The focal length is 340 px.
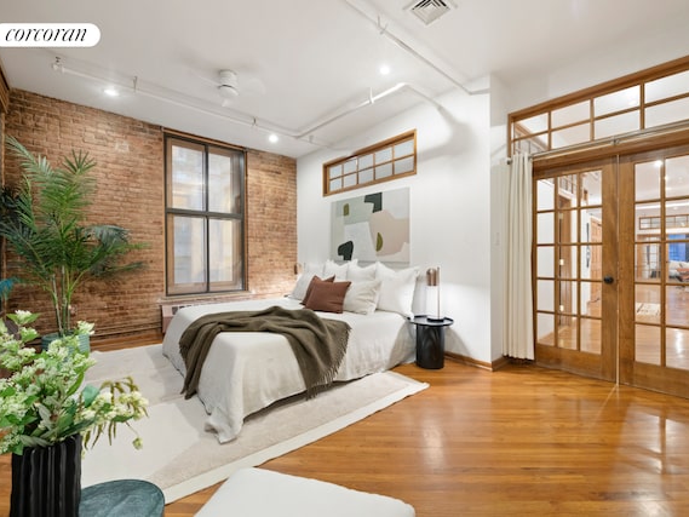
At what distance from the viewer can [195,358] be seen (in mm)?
2684

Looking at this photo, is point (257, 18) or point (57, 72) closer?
point (257, 18)

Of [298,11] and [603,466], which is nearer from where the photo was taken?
[603,466]

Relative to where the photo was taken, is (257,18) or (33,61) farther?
(33,61)

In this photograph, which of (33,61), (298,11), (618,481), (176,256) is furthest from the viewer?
(176,256)

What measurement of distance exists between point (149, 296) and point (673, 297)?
5553mm

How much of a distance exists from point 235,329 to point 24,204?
2645mm

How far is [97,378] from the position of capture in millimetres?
3120

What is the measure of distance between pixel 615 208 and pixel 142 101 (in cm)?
496

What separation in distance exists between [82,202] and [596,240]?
5.03m

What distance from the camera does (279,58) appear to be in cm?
318

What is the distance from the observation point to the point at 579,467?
178cm

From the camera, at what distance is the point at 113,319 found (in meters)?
4.37

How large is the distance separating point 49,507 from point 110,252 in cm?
362

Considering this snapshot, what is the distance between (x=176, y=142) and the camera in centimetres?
497

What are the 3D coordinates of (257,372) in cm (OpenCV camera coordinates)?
(-60, 79, 240)

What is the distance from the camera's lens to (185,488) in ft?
5.58

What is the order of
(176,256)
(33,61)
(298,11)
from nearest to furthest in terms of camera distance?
(298,11) → (33,61) → (176,256)

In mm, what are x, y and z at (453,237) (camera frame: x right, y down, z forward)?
(1157, -217, 3601)

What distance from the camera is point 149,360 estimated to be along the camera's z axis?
362 cm

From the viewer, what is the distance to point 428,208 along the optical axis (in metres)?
3.84

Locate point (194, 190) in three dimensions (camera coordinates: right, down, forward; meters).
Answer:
(-2.22, -1.01, 5.19)

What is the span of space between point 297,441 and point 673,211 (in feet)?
10.8
